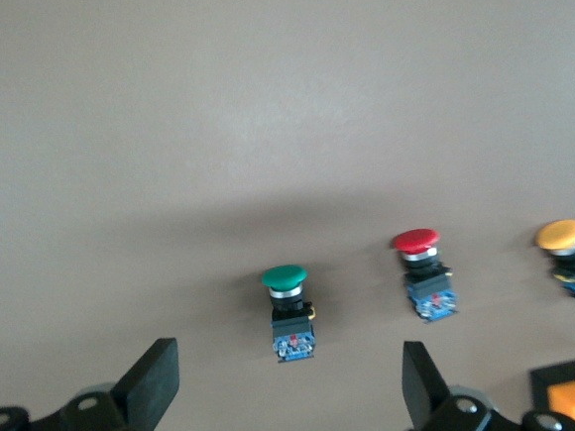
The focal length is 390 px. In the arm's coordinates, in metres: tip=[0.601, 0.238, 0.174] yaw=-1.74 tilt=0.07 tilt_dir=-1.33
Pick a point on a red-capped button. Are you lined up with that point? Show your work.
Red-capped button: pixel (425, 272)
Spot straight below the gripper: (291, 258)
Offset right in the picture ≈ 0.117 m
Offset up in the picture ≈ -0.010 m
Picture right, in the arm's axes = (cos(yaw), sin(yaw)) = (cos(-1.74), sin(-1.74)) = (-0.168, -0.986)
Picture up, in the arm's axes = (-sin(yaw), cos(yaw)) = (0.986, -0.168)
Move = offset right · picture right + offset up · picture up = 0.117 · (-0.168, -0.986) + (-0.010) · (0.986, -0.168) = (-0.030, -0.114) m
Goal = tip + move = (0.601, 0.238) + (-0.030, -0.114) = (0.571, 0.124) m
Length of the move = √((-0.030)² + (-0.114)²) = 0.118 m
Lined up (within 0.02 m)? 0.118 ≥ 0.02, so no
